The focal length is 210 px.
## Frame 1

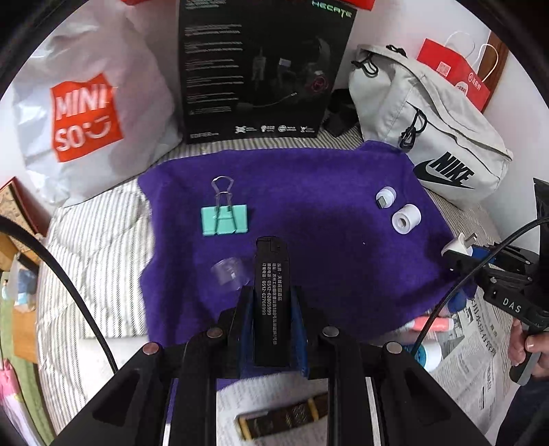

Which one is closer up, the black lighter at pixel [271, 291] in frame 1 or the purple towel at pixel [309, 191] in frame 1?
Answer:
The black lighter is nearer the lens.
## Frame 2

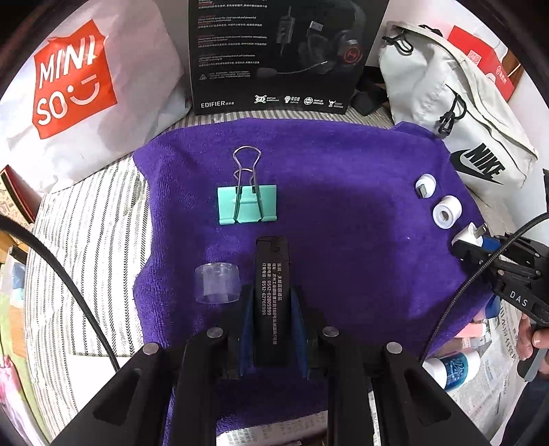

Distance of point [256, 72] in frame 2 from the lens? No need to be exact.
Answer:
That's 18 cm.
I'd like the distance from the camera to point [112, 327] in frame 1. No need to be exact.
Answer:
Depth: 14 cm.
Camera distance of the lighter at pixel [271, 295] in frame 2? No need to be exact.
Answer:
Estimated at 12 cm.
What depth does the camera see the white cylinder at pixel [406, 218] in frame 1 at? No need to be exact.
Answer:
I'd estimate 21 cm.
